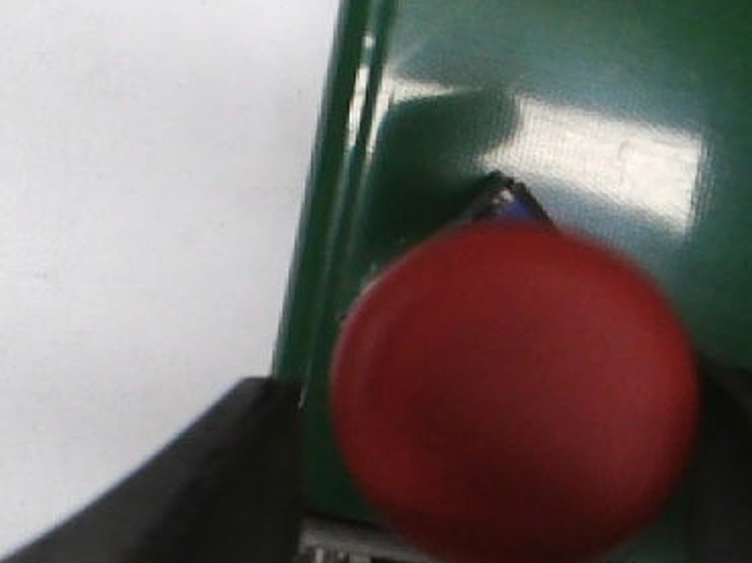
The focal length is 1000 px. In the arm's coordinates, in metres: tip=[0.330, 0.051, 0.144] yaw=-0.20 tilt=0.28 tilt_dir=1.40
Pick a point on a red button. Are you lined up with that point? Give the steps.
Red button: at (517, 399)
Spot straight below the gripper: (485, 496)
Error right in the image ≈ 0.002 m
Error up in the image ≈ 0.014 m
Image right, in the arm's axes = (cos(yaw), sin(yaw)) = (cos(-0.20), sin(-0.20)) = (0.980, -0.199)
Image up, in the arm's axes = (-sin(yaw), cos(yaw)) = (0.199, 0.980)
Move = error right × image right + error up × image up = 0.002 × (0.980, -0.199) + 0.014 × (0.199, 0.980) = (0.005, 0.013) m
Goal = tip + move = (0.330, 0.051) + (0.005, 0.013) = (0.335, 0.064) m
Length of the move = √(0.005² + 0.013²) = 0.014 m
Lined up (within 0.02 m)? 0.014 < 0.02, so yes
